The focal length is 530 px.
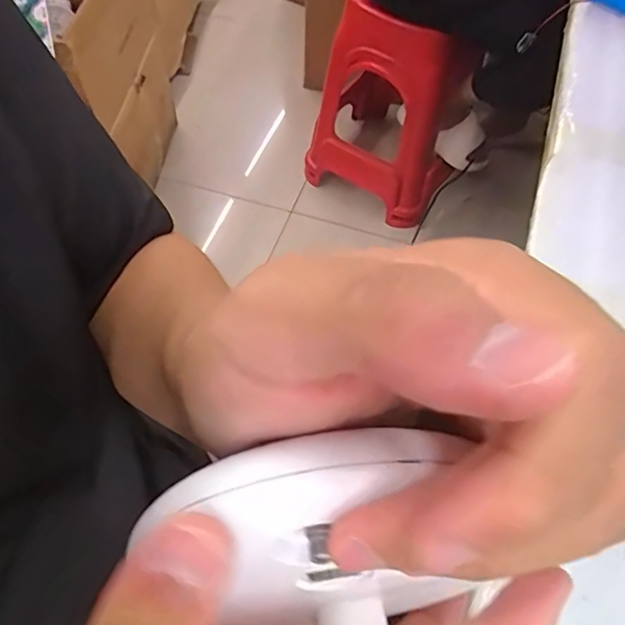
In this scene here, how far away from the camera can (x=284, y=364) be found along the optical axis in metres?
0.095

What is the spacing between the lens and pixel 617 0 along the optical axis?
0.614 metres

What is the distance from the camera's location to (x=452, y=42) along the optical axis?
1.152 meters

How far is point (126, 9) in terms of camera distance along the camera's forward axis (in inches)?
55.64

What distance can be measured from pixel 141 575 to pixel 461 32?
1.243 m

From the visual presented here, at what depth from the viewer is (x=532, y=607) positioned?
0.129 meters

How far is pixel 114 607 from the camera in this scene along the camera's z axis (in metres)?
0.097

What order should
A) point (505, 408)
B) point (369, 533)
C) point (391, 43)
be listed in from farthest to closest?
point (391, 43)
point (369, 533)
point (505, 408)

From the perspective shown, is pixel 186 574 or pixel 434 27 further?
pixel 434 27

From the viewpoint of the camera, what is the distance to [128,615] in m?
0.096

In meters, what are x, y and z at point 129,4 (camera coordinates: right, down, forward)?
(-0.468, -0.780, 1.407)

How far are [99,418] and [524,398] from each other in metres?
0.243

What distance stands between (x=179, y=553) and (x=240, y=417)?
0.029 meters

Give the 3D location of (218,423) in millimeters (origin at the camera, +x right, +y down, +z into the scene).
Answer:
(-21, 25, 118)

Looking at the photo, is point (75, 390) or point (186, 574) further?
point (75, 390)

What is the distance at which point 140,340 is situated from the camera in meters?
0.237

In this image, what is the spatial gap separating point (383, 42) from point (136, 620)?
52.02 inches

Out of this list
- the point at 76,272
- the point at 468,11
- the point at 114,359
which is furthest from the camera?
the point at 468,11

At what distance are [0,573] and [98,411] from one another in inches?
3.21

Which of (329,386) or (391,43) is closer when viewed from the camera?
(329,386)

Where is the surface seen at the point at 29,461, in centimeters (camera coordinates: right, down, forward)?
(-12.4, 6.6, 22.5)

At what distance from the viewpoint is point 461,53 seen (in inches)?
45.17
